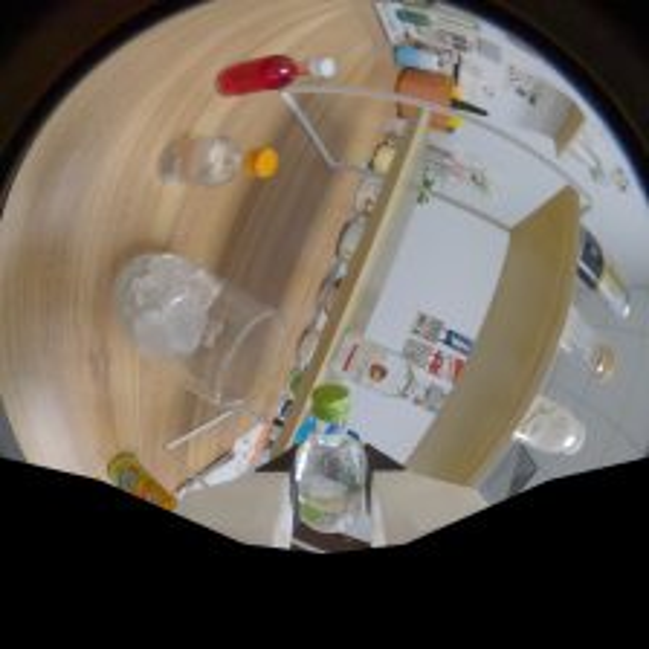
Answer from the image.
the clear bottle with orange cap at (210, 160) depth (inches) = 4.5
